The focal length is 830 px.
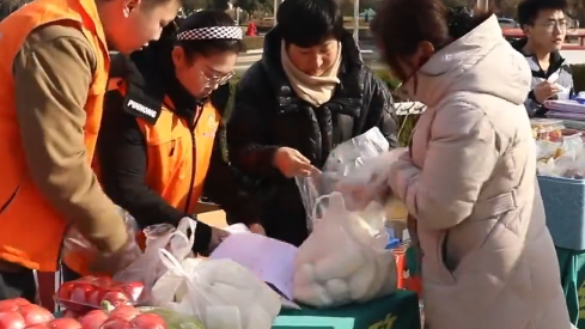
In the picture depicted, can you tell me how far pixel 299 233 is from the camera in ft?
9.38

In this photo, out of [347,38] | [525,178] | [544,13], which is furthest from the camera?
[544,13]

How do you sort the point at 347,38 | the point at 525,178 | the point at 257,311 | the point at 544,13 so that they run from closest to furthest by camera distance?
1. the point at 257,311
2. the point at 525,178
3. the point at 347,38
4. the point at 544,13

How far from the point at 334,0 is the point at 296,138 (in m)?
0.47

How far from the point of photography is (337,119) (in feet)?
9.33

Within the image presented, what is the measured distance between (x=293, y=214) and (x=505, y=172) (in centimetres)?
89

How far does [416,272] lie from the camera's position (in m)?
3.05

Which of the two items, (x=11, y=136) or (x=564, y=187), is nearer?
(x=11, y=136)

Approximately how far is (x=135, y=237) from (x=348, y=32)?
108 cm

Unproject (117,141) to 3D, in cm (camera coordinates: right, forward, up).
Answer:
(-49, 231, 6)

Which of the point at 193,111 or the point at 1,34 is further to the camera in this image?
the point at 193,111

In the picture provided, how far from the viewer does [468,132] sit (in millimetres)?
2021

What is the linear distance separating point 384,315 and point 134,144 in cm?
83

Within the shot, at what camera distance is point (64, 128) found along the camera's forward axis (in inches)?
72.5

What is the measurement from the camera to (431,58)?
6.86ft

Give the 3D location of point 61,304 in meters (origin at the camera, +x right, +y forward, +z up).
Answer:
(-0.53, 1.91, -0.32)

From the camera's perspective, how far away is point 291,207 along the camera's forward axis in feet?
9.21

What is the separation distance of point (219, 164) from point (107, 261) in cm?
77

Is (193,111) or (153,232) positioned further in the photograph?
(193,111)

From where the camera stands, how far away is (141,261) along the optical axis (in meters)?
2.02

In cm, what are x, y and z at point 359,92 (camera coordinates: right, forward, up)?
(23, 287, 25)

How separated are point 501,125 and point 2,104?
3.91 ft

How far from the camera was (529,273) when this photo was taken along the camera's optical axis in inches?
87.5
